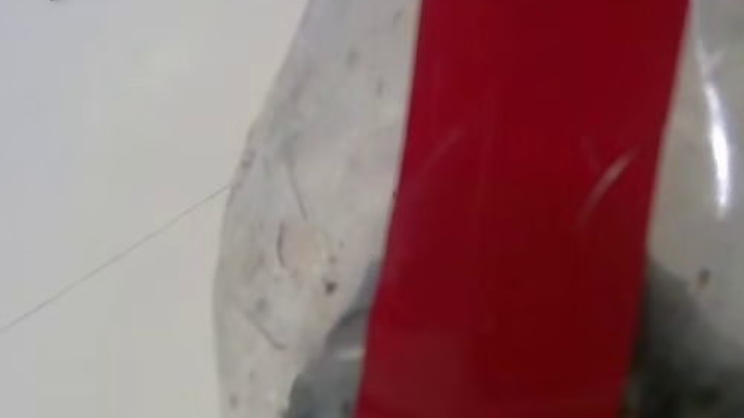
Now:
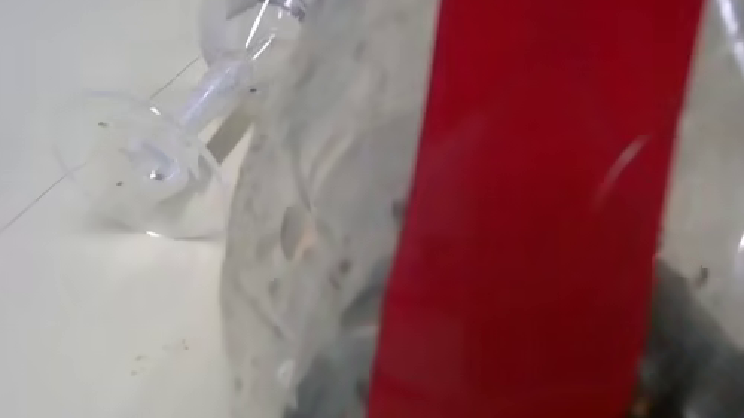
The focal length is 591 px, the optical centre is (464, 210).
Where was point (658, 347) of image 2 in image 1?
moved
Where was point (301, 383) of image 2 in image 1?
moved
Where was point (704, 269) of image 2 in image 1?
moved
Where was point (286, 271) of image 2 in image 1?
moved
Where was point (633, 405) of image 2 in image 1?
on the gripper
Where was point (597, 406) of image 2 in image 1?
on the gripper
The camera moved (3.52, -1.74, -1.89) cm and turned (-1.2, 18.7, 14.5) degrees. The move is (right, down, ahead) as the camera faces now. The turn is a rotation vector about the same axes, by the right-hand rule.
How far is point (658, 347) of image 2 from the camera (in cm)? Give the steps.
In image 1: it moved, so can't triangulate
Depth by eye: about 12.9 cm
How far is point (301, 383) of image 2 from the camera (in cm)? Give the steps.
In image 1: it moved, so can't triangulate
Depth by eye: about 14.0 cm
